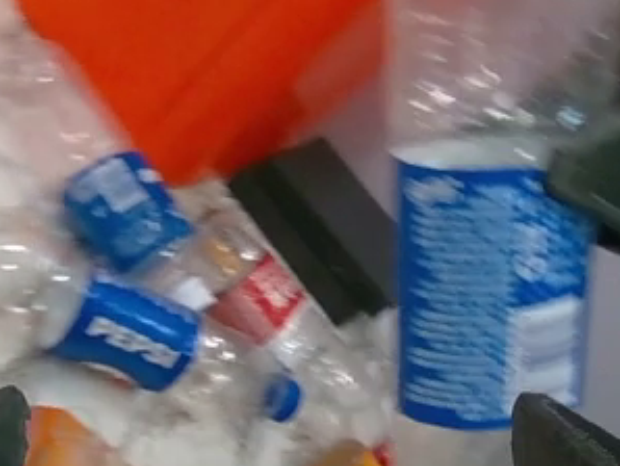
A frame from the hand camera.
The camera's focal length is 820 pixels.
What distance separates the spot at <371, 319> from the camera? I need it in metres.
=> Roughly 0.736 m
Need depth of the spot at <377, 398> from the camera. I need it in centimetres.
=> Roughly 67.8 cm
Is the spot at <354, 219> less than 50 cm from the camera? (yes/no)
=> No
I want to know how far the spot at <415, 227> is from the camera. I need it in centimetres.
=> Roughly 22.7 cm
